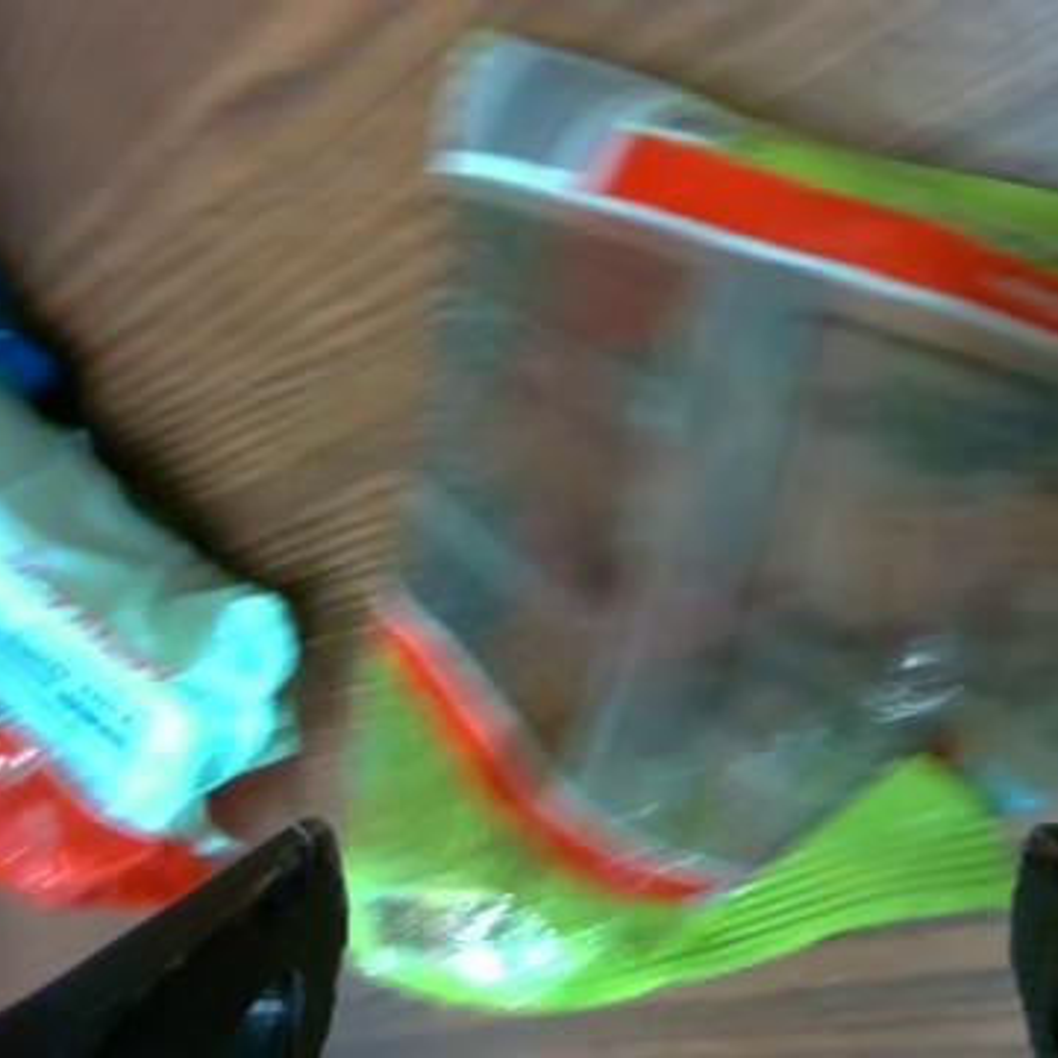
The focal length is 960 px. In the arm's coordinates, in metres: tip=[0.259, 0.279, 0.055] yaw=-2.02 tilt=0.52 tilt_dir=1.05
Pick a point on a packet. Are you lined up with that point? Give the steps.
Packet: pixel (933, 468)
Where the gripper would land: (876, 622)
Error right in the image ≈ 0.006 m
Error up in the image ≈ 0.025 m
Image right, in the arm's axes = (cos(yaw), sin(yaw)) = (cos(-2.02), sin(-2.02)) = (-0.434, -0.901)
Image up, in the arm's axes = (-sin(yaw), cos(yaw)) = (0.901, -0.434)
Move = error right · image right + error up · image up = 0.006 · (-0.434, -0.901) + 0.025 · (0.901, -0.434) = (0.020, -0.016) m
New position = tip + move = (0.259, 0.279) + (0.020, -0.016) = (0.279, 0.263) m
Length of the move = √(0.020² + (-0.016)²) = 0.026 m
Lined up (within 0.02 m)? 0.026 ≥ 0.02, so no
